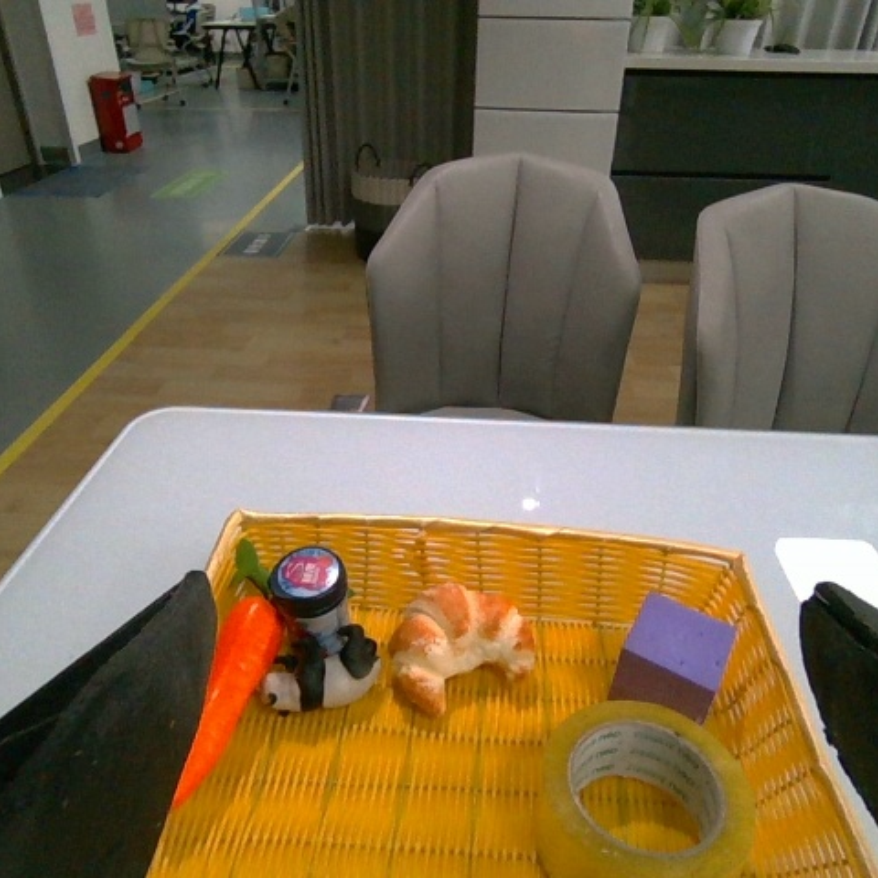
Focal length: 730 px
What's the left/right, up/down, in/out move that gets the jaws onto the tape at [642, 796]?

Shift 115 millimetres to the right, 322 millimetres down and 190 millimetres forward.

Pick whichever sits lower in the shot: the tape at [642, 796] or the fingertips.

The tape at [642, 796] is lower in the shot.

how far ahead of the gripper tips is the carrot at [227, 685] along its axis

Around 226 millimetres to go.

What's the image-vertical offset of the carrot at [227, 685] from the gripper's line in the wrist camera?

Nudge it 267 millimetres down.

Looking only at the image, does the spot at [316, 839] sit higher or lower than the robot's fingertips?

The spot at [316, 839] is lower in the image.

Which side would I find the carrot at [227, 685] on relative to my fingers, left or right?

Left, no doubt.

